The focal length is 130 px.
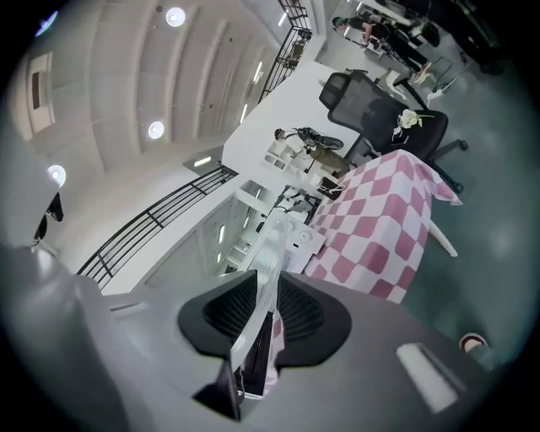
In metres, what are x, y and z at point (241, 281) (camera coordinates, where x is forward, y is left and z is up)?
(0.082, 0.020, -0.049)

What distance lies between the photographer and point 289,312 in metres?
0.082

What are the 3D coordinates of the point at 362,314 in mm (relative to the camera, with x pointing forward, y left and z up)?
(45, -46, -51)

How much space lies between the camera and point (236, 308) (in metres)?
0.077

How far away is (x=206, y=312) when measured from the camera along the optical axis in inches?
1.99

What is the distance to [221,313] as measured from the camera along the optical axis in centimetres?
6.2

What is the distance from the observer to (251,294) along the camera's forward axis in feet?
0.315

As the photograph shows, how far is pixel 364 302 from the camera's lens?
0.053 metres

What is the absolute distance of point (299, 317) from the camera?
0.072m

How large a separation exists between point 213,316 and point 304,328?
57mm

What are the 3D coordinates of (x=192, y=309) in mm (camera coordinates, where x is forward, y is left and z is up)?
(49, 39, -48)

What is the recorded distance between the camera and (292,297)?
0.079m

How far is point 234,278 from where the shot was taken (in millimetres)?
87
